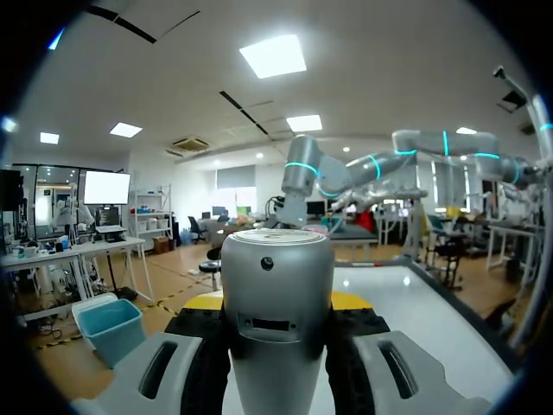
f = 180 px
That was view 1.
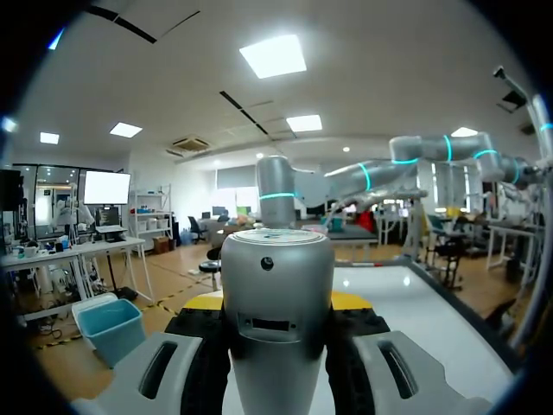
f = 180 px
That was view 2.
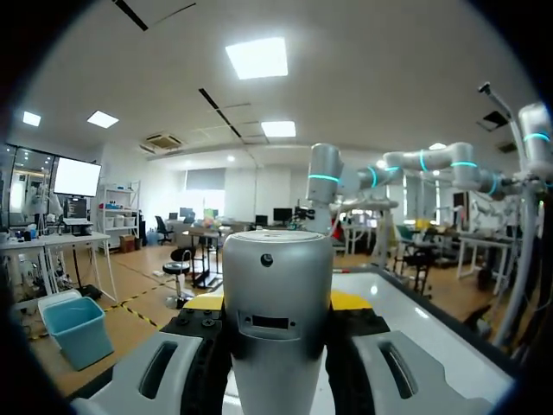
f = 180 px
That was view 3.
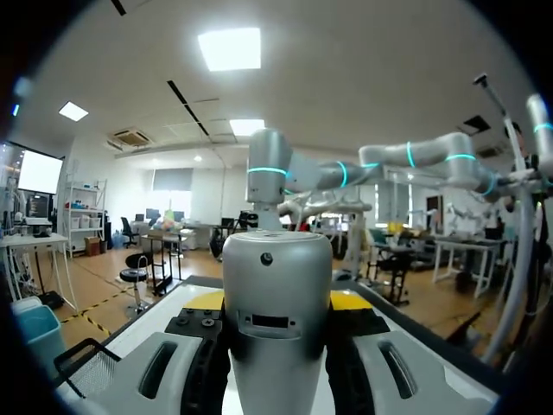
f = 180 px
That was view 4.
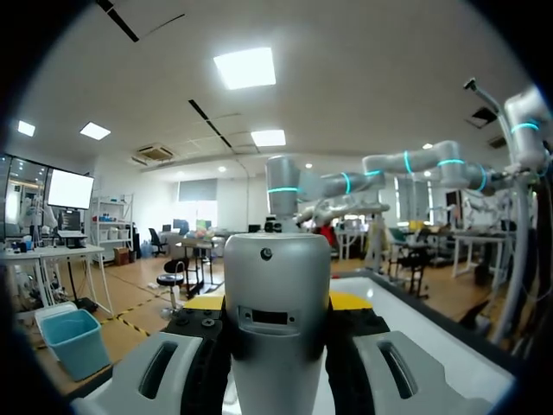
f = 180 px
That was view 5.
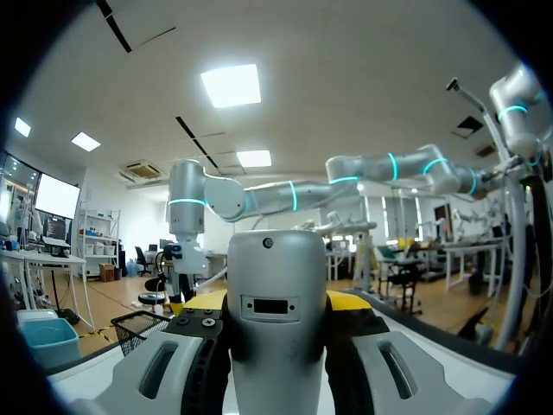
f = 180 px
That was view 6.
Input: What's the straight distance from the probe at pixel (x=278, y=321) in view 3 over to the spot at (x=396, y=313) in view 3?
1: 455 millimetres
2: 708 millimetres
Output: 1
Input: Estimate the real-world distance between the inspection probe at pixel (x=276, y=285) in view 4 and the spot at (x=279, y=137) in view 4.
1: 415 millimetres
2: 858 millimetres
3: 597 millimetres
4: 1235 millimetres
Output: 1
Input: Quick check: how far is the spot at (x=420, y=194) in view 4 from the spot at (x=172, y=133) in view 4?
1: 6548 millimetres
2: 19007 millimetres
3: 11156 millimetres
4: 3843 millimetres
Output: 1
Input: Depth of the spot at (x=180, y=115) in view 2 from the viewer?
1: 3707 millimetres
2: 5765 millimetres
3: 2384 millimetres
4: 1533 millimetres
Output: 3
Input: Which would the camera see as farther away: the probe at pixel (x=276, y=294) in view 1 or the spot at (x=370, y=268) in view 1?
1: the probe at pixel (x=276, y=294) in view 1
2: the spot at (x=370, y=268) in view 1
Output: 2
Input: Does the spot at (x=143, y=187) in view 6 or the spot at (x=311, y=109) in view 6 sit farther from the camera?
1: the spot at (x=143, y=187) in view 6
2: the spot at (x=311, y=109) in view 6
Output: 1
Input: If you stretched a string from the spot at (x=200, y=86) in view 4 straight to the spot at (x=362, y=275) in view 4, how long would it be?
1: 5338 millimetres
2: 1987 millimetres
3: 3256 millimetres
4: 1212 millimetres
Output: 3
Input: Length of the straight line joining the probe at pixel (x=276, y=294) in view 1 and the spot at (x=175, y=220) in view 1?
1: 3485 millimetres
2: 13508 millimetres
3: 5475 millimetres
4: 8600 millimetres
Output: 3
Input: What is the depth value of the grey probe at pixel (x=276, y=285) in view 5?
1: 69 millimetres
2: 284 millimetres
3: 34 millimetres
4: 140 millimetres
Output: 1
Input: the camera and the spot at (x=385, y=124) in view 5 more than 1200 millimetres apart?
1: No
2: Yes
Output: 2
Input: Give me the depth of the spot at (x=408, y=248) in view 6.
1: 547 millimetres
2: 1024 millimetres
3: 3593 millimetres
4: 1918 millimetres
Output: 3
